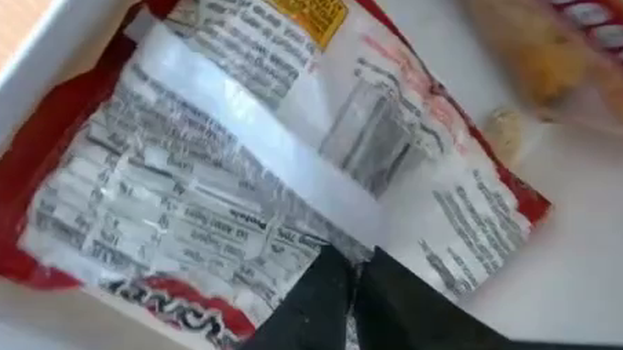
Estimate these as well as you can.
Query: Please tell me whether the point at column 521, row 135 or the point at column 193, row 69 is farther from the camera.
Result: the point at column 521, row 135
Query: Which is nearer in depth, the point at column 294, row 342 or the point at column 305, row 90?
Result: the point at column 294, row 342
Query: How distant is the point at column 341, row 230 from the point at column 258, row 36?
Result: 5.0 centimetres
